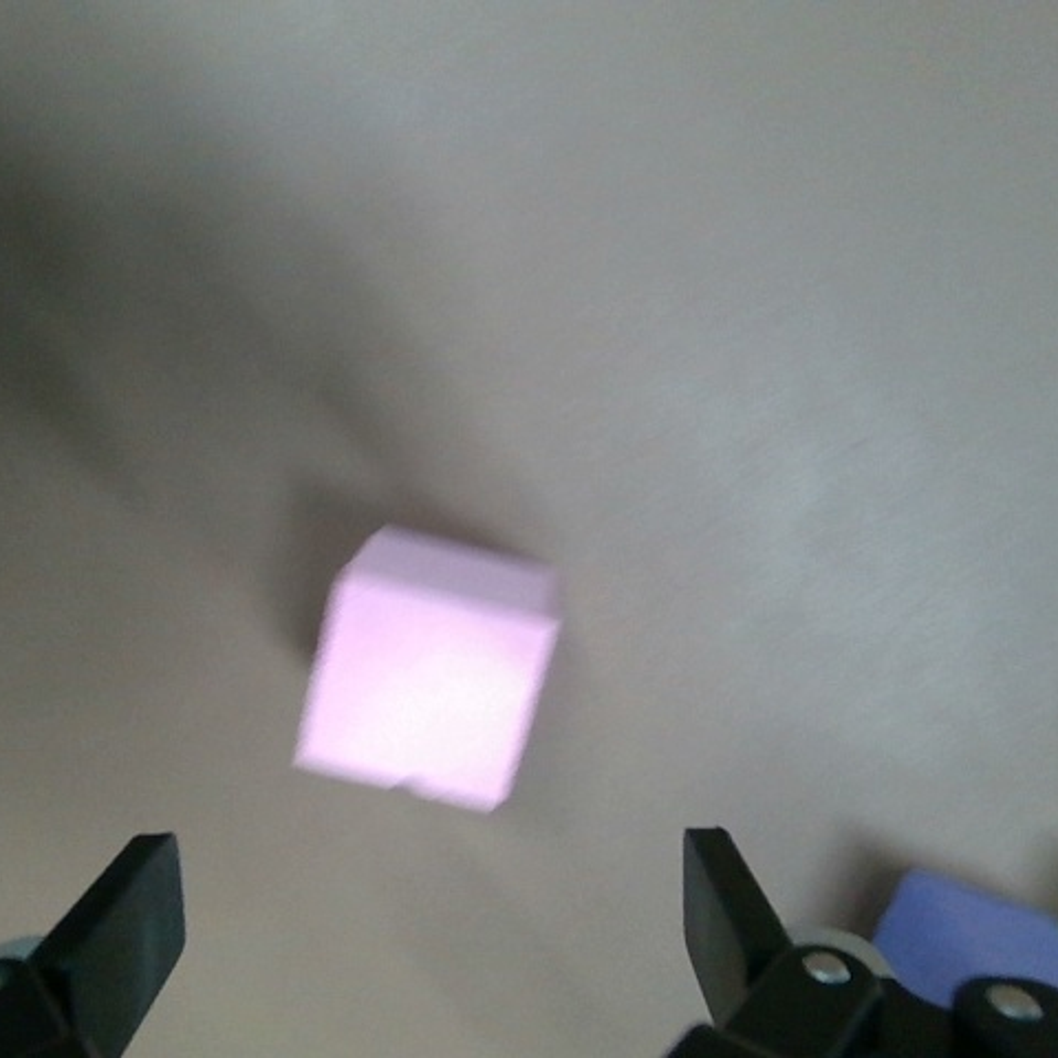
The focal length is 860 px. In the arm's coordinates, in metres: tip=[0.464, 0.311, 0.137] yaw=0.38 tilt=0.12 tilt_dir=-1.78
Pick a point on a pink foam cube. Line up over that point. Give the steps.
Pink foam cube: pixel (428, 695)
Spot straight below the gripper: (468, 678)
Offset right in the image ≈ -0.012 m
Offset up in the image ≈ -0.006 m
Image right, in the arm's axes = (cos(yaw), sin(yaw)) = (cos(0.38), sin(0.38)) = (0.929, 0.371)
Image up, in the arm's axes = (-sin(yaw), cos(yaw)) = (-0.371, 0.929)
Move = offset right × image right + offset up × image up = -0.012 × (0.929, 0.371) + (-0.006) × (-0.371, 0.929) = (-0.009, -0.010) m
New position = tip + move = (0.464, 0.311) + (-0.009, -0.010) = (0.455, 0.301) m
Distance to move = √((-0.009)² + (-0.010)²) = 0.013 m
Lined up before the move (within 0.02 m)? 0.013 < 0.02, so yes
